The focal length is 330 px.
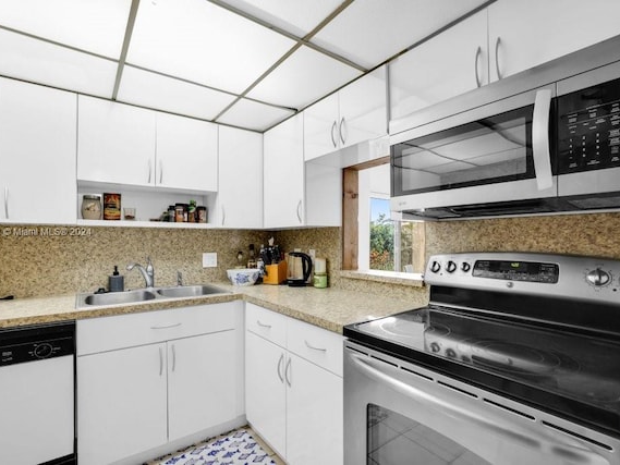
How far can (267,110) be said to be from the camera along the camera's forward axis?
2.20 m

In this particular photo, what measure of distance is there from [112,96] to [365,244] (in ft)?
6.37

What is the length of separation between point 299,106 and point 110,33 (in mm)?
1097

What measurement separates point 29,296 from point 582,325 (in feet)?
9.06

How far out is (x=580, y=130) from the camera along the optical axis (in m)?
0.94

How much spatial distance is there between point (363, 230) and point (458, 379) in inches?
64.3

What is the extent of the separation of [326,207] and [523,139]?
1341 millimetres

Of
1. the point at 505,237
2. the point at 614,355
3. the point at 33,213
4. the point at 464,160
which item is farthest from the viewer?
the point at 33,213

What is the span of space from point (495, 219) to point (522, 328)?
476 mm

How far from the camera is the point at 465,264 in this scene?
145 cm

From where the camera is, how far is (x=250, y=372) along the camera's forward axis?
202 cm

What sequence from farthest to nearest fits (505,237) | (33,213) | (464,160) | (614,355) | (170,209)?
(170,209), (33,213), (505,237), (464,160), (614,355)

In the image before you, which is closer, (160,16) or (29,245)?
(160,16)

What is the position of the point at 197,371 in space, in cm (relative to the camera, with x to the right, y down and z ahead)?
(-67, 83, 191)

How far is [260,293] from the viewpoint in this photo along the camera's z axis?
210 cm

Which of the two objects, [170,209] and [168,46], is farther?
[170,209]

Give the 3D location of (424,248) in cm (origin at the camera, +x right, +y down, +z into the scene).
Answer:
(60, 9, 175)

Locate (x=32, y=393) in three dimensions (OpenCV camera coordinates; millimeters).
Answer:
(-1287, 746, 1463)

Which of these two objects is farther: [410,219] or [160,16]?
[410,219]

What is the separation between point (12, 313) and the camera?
1.53m

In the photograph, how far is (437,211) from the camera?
1419 millimetres

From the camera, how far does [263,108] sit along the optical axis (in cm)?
216

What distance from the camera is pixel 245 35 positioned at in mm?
1395
